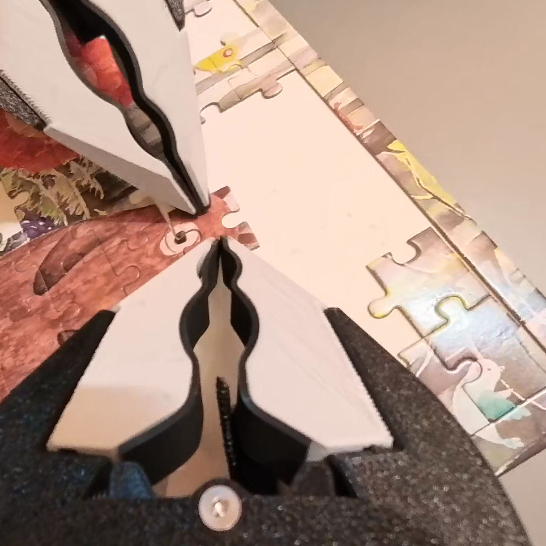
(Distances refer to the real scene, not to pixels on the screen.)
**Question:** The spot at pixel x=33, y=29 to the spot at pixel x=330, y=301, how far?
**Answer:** 0.137 meters

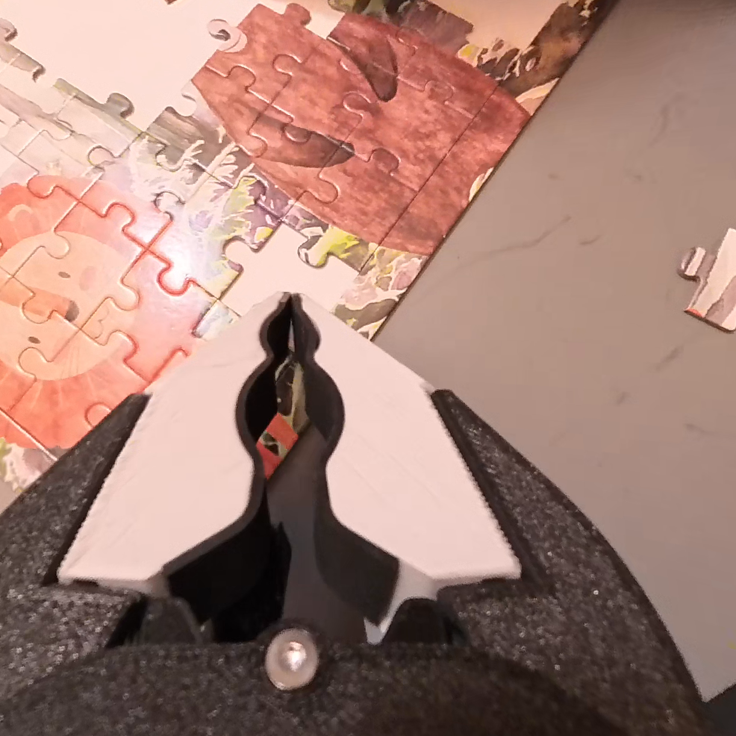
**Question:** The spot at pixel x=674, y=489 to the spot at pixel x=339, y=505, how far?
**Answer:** 0.119 meters

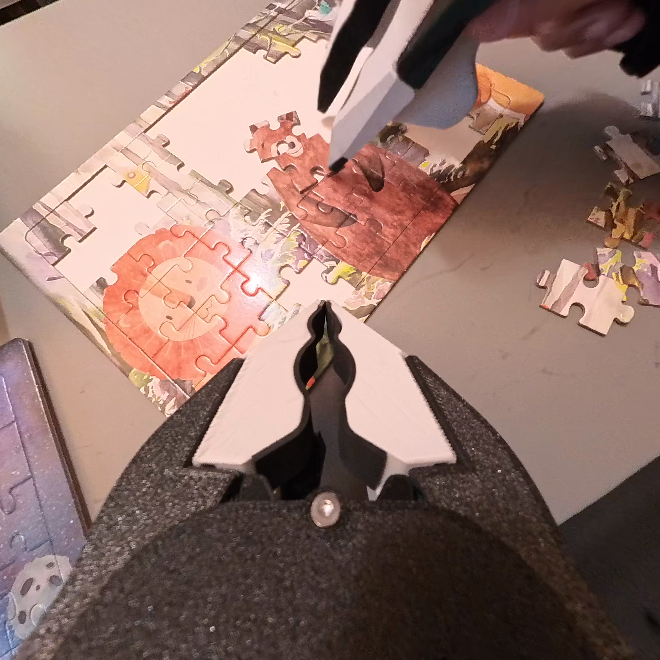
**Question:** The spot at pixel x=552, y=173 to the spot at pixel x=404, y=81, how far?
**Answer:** 0.120 meters

